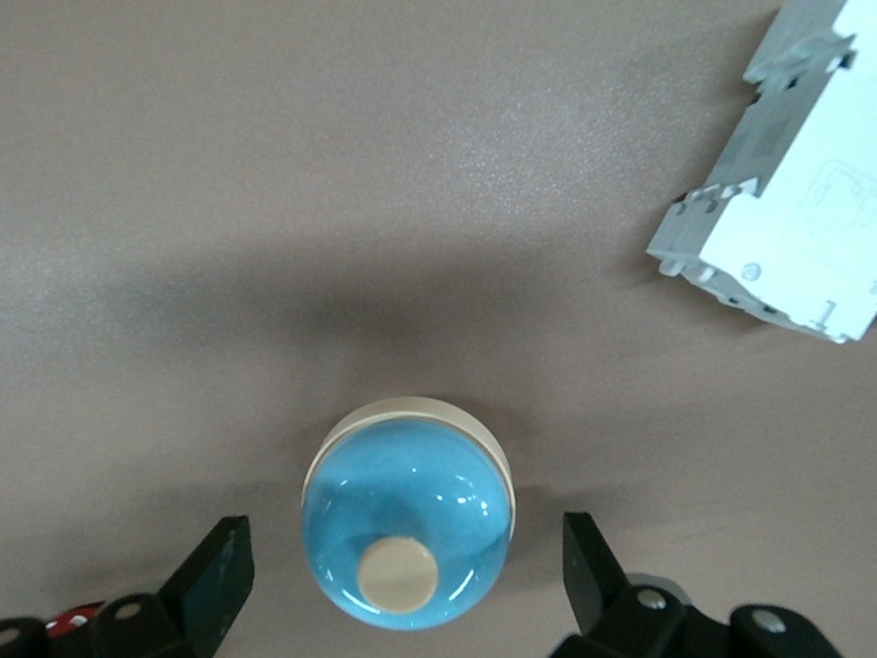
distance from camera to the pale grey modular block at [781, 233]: 11.4 cm.
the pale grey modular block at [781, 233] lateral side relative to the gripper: Right.
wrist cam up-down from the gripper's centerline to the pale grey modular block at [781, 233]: Up 8.6 cm.
